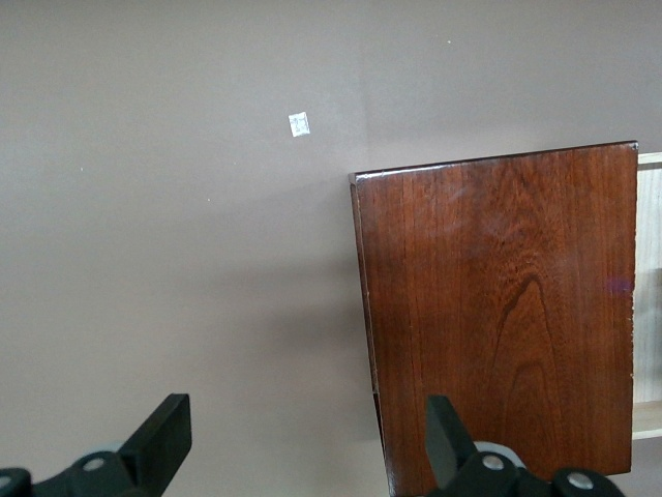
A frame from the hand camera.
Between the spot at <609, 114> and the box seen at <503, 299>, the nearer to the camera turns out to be the box seen at <503, 299>.
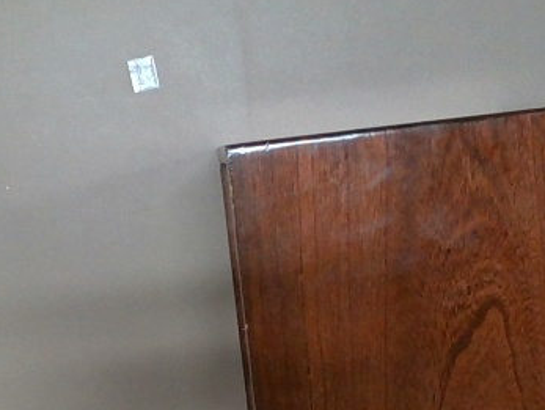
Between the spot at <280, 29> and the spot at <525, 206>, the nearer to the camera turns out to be the spot at <525, 206>.
